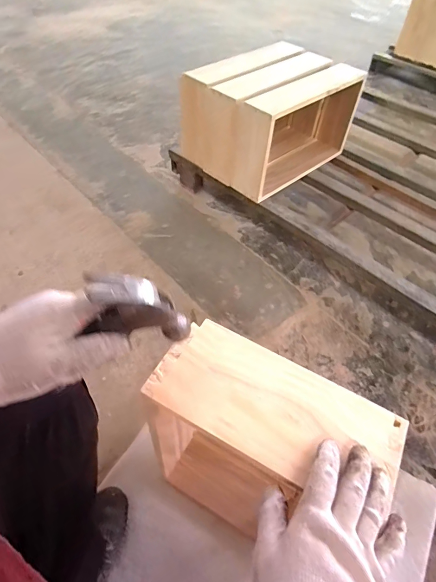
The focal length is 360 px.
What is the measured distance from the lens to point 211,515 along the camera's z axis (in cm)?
70.6

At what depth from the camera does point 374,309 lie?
1.020 meters

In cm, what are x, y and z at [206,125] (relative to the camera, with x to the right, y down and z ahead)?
(-3.4, -48.9, 107.6)

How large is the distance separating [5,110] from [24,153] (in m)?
0.374

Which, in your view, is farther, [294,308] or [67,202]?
[67,202]

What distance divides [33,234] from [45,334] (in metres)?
0.999

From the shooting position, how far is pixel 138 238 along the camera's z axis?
3.779 ft

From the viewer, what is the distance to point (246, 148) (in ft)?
3.333

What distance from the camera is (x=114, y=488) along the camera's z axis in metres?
0.699

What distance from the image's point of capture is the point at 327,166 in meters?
1.260

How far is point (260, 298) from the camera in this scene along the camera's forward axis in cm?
101.2

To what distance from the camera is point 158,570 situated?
25.36 inches

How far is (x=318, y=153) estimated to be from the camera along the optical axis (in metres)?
1.249

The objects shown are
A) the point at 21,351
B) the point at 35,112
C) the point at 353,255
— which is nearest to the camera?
the point at 21,351

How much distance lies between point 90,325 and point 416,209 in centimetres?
117.3

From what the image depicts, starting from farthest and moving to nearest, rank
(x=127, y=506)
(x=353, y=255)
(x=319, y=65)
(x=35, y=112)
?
(x=35, y=112) → (x=319, y=65) → (x=353, y=255) → (x=127, y=506)

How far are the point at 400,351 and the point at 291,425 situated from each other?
69.0 centimetres

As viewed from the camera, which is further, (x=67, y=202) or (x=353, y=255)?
(x=67, y=202)

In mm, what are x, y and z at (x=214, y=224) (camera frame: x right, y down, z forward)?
(-13, -219, 1206)

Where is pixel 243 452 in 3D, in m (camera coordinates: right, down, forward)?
(0.025, 0.159, 0.359)

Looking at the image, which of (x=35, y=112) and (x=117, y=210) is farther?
(x=35, y=112)

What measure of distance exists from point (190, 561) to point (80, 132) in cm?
148.7

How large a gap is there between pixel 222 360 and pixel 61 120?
1.548 meters
